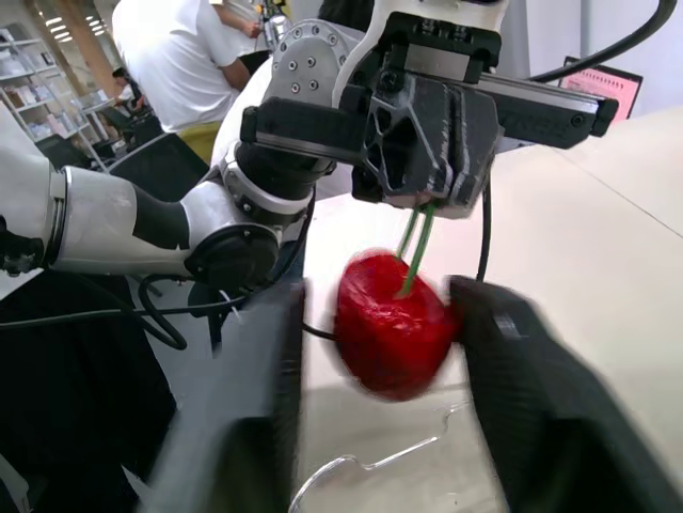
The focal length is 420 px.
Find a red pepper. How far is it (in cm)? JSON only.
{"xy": [392, 337], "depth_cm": 8.3}
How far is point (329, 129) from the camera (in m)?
0.136
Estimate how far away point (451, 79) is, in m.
0.129
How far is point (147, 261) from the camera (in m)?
0.275
